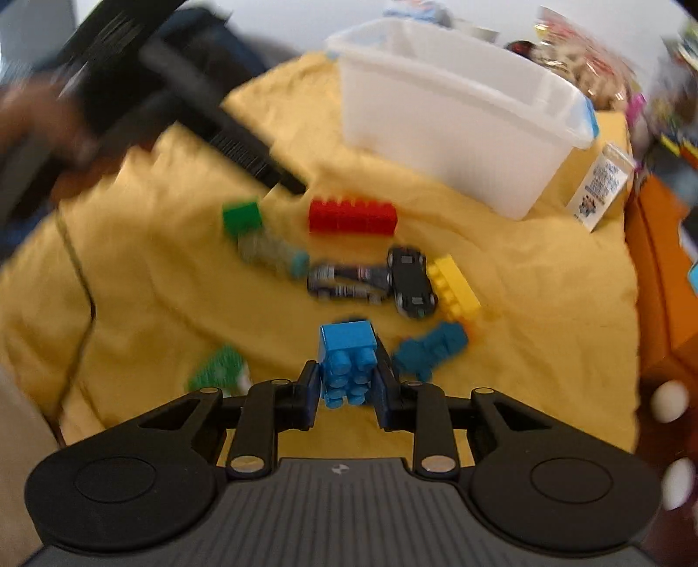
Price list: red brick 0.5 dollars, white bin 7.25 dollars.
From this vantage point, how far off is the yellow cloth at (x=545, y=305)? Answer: 25.4 centimeters, roughly.
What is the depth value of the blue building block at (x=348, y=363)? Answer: 13.1 centimeters from the camera.
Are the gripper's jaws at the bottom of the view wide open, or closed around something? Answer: Closed around something
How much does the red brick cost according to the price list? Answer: The red brick costs 0.5 dollars.
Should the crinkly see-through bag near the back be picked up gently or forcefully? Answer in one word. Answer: Gently
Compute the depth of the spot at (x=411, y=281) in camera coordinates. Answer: Roughly 24.8 centimeters.
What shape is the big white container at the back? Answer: It is a rectangular, open-topped bin.
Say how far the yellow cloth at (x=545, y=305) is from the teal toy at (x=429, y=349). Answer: Around 13.0 centimeters, point to point.
